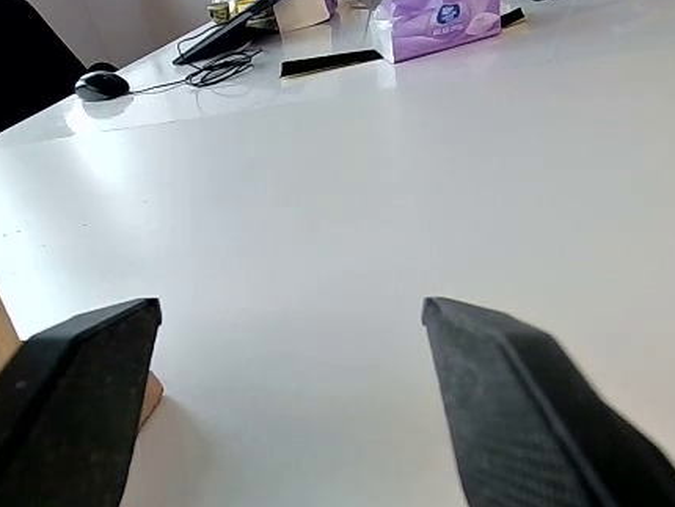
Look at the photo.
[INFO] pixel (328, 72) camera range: 58.9 cm
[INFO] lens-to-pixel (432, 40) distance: 54.5 cm
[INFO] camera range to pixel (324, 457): 16.1 cm
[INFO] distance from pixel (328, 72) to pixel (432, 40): 12.3 cm
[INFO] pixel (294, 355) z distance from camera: 20.4 cm
